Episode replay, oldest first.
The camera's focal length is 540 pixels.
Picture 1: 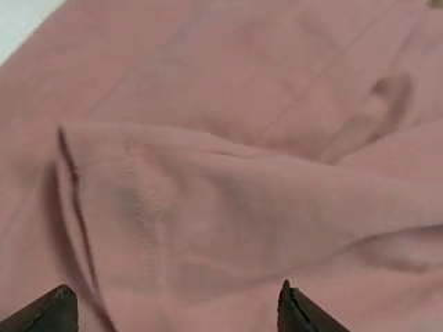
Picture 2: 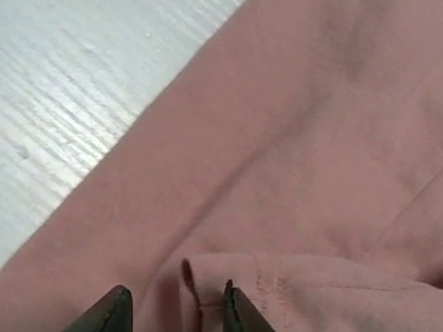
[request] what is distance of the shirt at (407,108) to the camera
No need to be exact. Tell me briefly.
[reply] Its depth is about 22 centimeters.
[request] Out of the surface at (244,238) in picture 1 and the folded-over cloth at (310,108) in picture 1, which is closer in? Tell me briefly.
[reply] Should be the surface at (244,238) in picture 1.
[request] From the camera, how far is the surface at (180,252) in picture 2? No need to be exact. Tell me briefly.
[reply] The camera is 18 centimeters from the surface at (180,252) in picture 2.
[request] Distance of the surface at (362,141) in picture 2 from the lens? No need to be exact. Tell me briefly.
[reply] The surface at (362,141) in picture 2 sits about 21 centimeters away.
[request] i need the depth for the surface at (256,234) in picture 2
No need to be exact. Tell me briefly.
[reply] 18 centimeters from the camera.
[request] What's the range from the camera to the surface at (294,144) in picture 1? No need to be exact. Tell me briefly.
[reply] 24 centimeters, roughly.
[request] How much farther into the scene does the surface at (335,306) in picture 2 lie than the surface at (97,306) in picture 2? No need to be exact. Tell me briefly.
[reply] 3 centimeters, approximately.
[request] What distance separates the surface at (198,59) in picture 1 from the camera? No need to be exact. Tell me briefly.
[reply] Close to 23 centimeters.
